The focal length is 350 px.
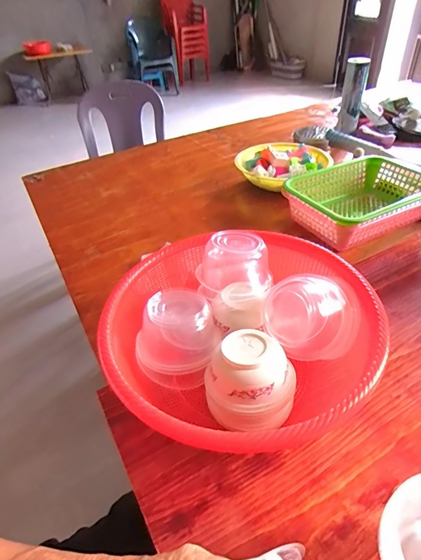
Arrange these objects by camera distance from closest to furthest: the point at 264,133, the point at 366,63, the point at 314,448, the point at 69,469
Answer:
the point at 314,448
the point at 69,469
the point at 366,63
the point at 264,133

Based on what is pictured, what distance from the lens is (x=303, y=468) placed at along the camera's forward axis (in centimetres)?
41.0

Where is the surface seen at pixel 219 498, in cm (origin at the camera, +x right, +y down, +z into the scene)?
(1.0, 24.3, 39.3)

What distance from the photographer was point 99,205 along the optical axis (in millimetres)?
950

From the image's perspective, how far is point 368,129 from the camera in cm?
116.5

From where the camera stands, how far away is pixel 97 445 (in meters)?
1.01

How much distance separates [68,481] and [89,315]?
1.971ft

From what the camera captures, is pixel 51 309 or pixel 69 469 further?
pixel 51 309

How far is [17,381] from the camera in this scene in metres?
1.14

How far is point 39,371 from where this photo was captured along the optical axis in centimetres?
116.8

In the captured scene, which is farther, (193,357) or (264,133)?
(264,133)

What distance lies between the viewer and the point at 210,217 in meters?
0.86

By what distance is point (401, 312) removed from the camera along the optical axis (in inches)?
22.97

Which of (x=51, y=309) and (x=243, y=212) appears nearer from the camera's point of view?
(x=243, y=212)

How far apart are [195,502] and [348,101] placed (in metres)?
1.23

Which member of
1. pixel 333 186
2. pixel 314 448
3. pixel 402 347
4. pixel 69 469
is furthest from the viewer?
pixel 69 469

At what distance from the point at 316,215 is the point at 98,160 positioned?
82.5 centimetres

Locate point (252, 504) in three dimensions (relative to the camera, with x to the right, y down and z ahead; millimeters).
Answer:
(46, 245, 386)

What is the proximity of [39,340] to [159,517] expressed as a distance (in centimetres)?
103.8

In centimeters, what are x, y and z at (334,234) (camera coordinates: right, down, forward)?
(24.6, -9.0, 70.1)

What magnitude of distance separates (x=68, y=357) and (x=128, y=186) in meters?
0.61

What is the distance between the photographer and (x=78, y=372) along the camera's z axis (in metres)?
1.15

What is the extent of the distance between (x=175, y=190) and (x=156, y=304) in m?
0.61
